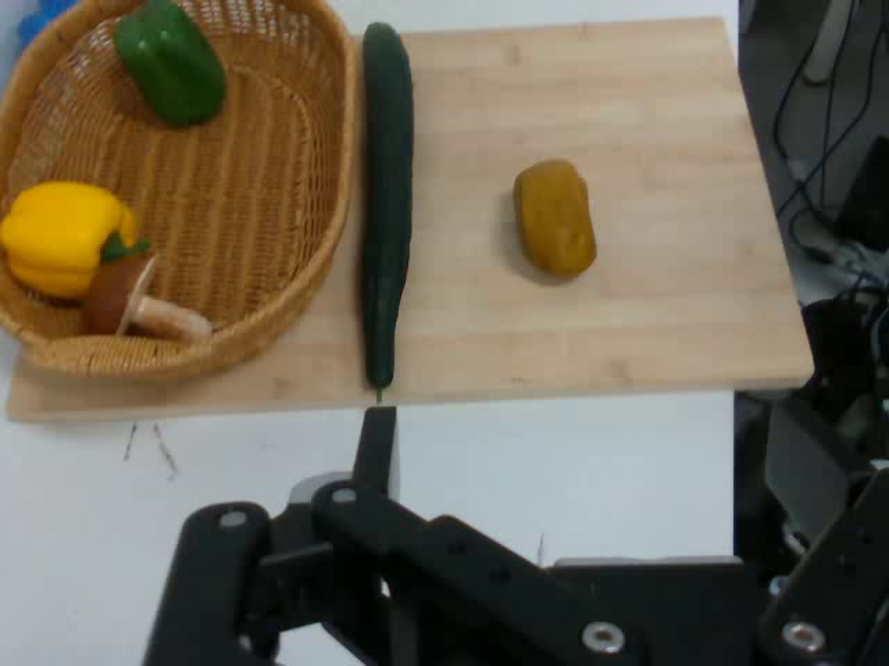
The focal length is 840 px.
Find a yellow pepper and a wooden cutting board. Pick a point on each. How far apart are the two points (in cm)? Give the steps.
Yellow pepper: pixel (63, 228), depth ≈ 57.0 cm
Wooden cutting board: pixel (684, 304), depth ≈ 61.7 cm
Gap in the image plane ≈ 43.4 cm
Depth gap = 61.7 - 57.0 = 4.7 cm
Total distance = √(gap in the image plane² + depth gap²) = √(43.4² + 4.7²) = 43.7 cm
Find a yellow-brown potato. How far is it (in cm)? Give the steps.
Location: (550, 190)
Edge pixels: (520, 225), (590, 213)
Size in the image = √((590 - 520)² + (225 - 213)²) = 71 px
Physical size ≈ 5.0 cm
Distance = focal length · physical size / size in the image = 840 · 5.0 / 71 = 59.2 cm
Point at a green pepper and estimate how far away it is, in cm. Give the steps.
Location: (171, 61)
Edge pixels: (137, 84), (208, 42)
Size in the image = √((208 - 137)² + (84 - 42)²) = 82 px
Physical size ≈ 6.8 cm
Distance = focal length · physical size / size in the image = 840 · 6.8 / 82 = 69.7 cm
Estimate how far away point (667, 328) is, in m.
0.607
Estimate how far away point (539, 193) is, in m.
0.610
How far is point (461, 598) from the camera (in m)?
0.106
